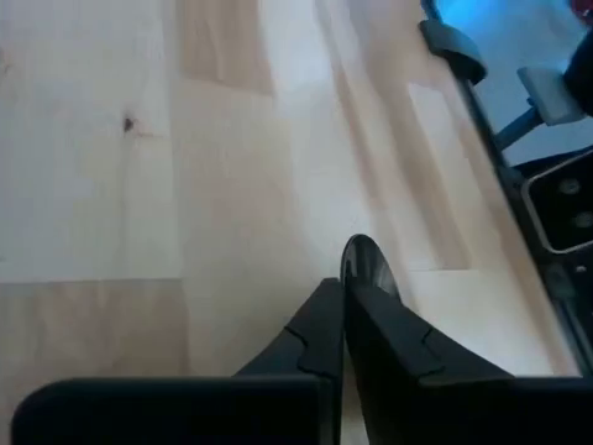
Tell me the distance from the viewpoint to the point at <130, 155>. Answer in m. 0.119 meters.
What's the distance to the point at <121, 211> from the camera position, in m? Looks like 0.111 meters.
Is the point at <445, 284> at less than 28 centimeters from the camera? Yep
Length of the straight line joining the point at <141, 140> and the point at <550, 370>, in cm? Around 19.4 centimeters, point to point.
